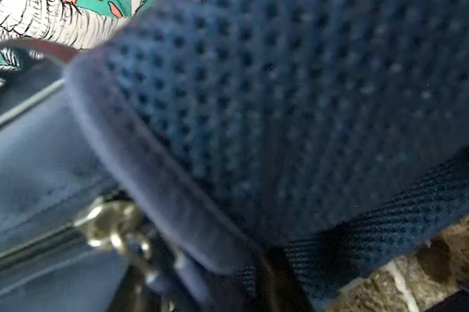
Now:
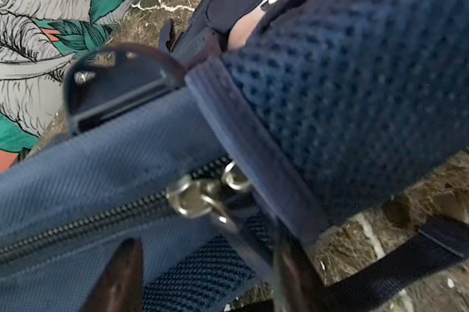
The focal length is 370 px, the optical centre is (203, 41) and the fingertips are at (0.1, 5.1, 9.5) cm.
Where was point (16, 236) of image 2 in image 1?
out of view
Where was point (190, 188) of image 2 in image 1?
[105, 214]
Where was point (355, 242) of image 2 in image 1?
[385, 297]
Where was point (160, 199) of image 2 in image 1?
[71, 229]
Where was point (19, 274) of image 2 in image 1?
out of view
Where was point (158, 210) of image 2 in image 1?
[74, 243]
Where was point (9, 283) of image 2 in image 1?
out of view
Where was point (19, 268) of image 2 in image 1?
out of view
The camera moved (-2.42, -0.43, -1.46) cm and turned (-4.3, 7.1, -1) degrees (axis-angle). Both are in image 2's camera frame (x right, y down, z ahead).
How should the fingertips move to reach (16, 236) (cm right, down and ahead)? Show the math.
In image 1: out of view, so can't triangulate
Depth ≈ 9.8 cm
Right of the camera ≈ -5.0 cm
Down from the camera ≈ 4.8 cm
From the fingertips = (right, down, depth) − fingertips = (-5.0, 4.8, 9.8) − (0.1, 5.1, 9.5) = (-5.1, -0.3, 0.3) cm
Between the fingers? no
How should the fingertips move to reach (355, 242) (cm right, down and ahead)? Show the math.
In image 1: (385, 297)
Lens distortion: small
Corrected for the turn = (385, 297) rotated by (4.3, -7.1, 1) degrees = (321, 249)
Shift in x = 321 − 355 = -34 px
Pixels from centre = 321 − 203 = 118 px
Depth = (focal length × move right − pixels from centre × move ahead) ÷ shift = (370 × (-2.42) − 118 × (-1.46)) ÷ (-34) = (-895.4 − (-172.28)) ÷ (-34) = -723.12 ÷ (-34) = 21.3 cm
Right of the camera ≈ 8.8 cm
Down from the camera ≈ 10.8 cm
From the fingertips = (right, down, depth) − fingertips = (8.8, 10.8, 21.3) − (0.1, 5.1, 9.5) = (8.7, 5.7, 11.8) cm
Between the fingers? no
